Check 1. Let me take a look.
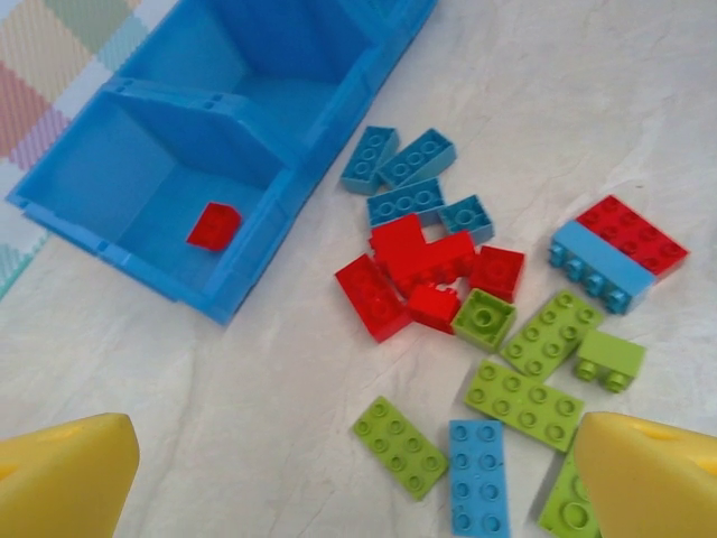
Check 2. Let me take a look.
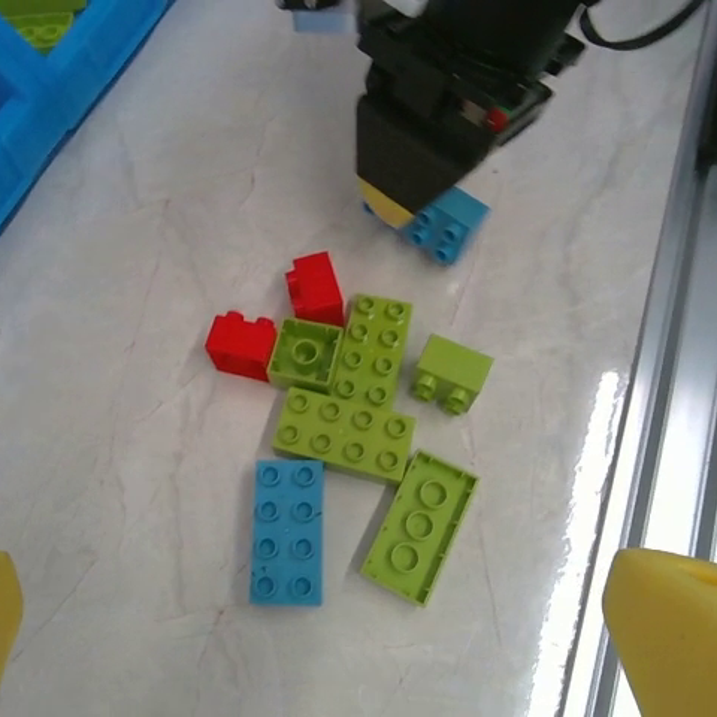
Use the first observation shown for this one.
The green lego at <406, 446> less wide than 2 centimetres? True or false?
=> false
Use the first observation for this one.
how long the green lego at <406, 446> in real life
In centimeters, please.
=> That's around 6.4 centimetres.
